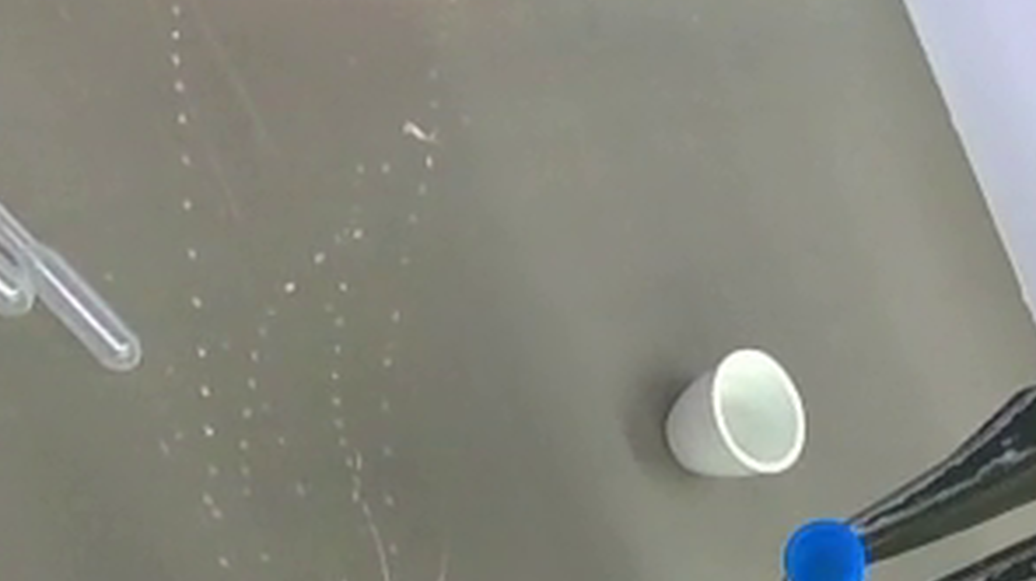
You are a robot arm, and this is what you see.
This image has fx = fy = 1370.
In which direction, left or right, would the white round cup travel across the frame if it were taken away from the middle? right
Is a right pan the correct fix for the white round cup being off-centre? yes
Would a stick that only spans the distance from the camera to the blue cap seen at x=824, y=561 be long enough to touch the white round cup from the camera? no
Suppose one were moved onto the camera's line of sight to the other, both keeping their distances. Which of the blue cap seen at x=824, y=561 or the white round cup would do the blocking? the blue cap
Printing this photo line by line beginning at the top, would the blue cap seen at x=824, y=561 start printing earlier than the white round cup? no
